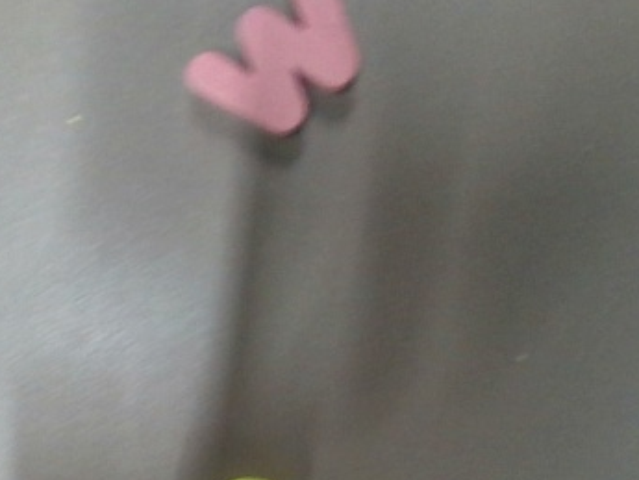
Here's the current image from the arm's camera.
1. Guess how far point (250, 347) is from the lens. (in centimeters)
15.8 centimeters
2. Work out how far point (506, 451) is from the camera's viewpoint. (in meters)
0.165 meters
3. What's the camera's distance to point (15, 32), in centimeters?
15.3 centimeters
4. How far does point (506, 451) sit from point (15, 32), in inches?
5.6 inches
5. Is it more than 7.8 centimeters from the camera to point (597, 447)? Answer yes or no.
Yes
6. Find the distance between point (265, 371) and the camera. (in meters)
0.159 meters
